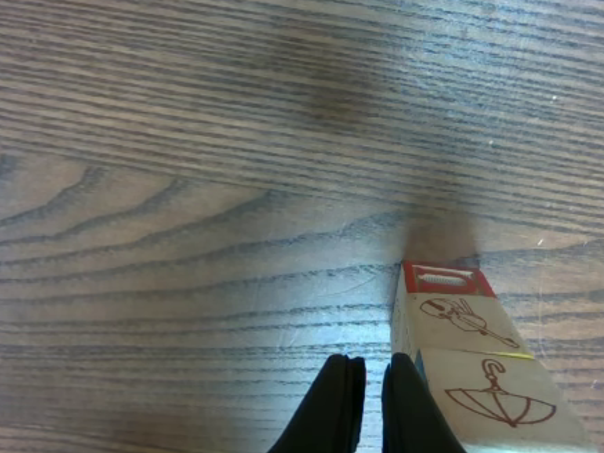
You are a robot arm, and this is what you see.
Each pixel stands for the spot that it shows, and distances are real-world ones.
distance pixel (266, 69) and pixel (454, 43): They're about 6 cm apart.
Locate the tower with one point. (480, 372)
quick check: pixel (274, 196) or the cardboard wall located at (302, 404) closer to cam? I can't find the cardboard wall in this picture.
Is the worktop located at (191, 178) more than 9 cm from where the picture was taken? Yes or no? yes
